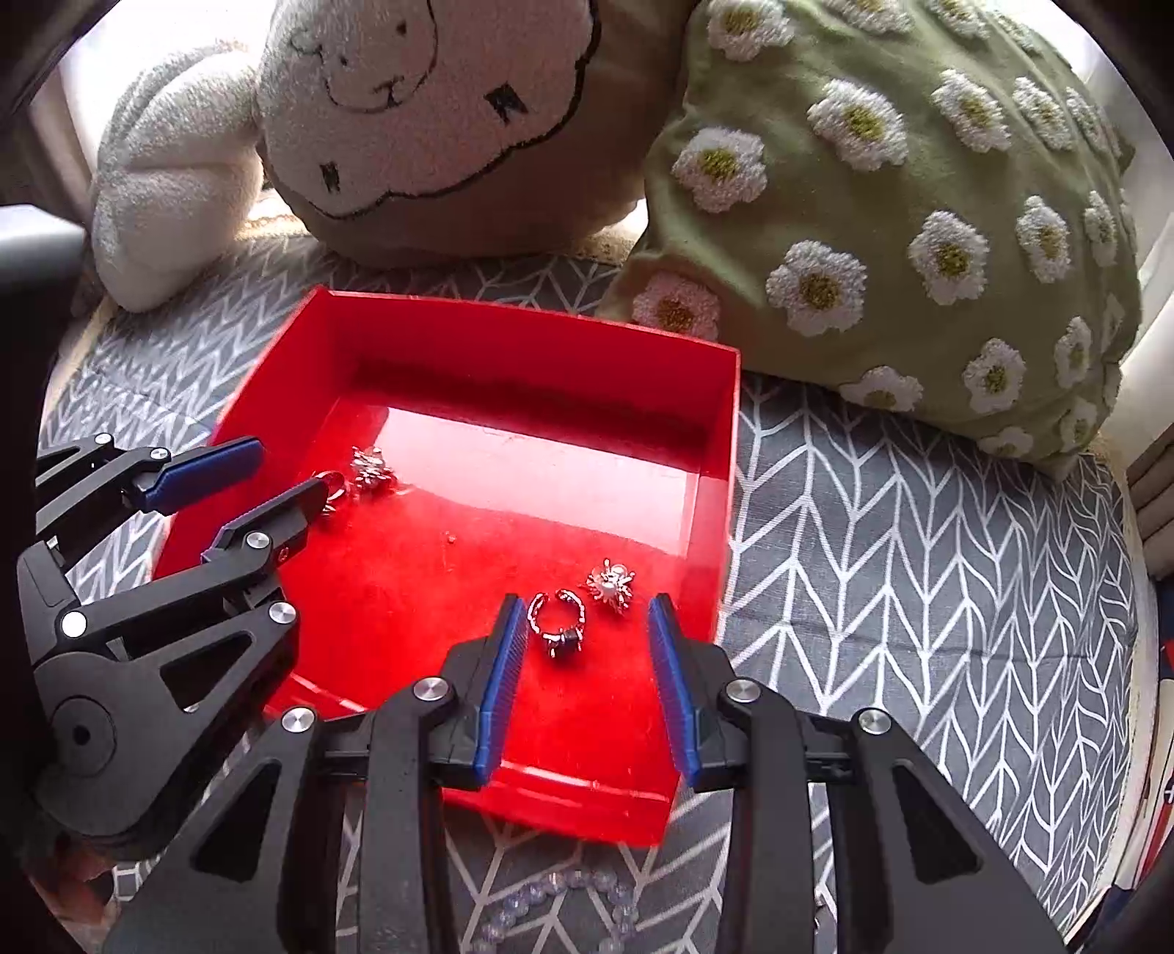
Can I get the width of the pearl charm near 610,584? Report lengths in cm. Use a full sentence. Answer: A gripper closing on the pearl charm near 610,584 needs an opening of about 1.9 cm.
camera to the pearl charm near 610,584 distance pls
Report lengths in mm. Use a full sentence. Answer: From the lens, the pearl charm near 610,584 is about 170 mm away.
